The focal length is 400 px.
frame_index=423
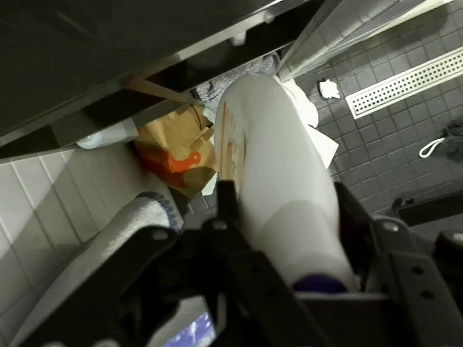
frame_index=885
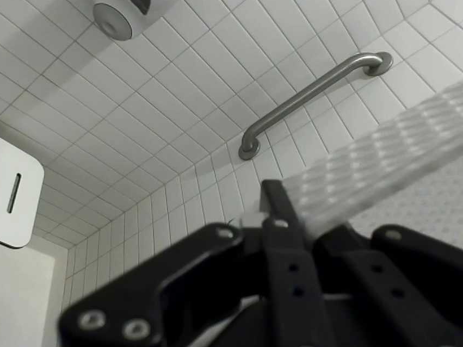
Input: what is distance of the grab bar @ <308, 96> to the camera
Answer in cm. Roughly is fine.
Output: 127 cm
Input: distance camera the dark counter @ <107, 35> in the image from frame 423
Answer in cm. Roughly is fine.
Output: 31 cm
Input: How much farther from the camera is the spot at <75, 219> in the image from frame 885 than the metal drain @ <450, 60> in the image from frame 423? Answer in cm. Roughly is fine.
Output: 51 cm
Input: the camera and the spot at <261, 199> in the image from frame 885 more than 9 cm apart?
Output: yes
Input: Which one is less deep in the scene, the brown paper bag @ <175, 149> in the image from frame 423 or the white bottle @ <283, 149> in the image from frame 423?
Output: the white bottle
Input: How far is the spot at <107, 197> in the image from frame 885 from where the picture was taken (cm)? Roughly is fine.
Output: 166 cm
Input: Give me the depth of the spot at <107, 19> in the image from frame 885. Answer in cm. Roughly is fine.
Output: 99 cm
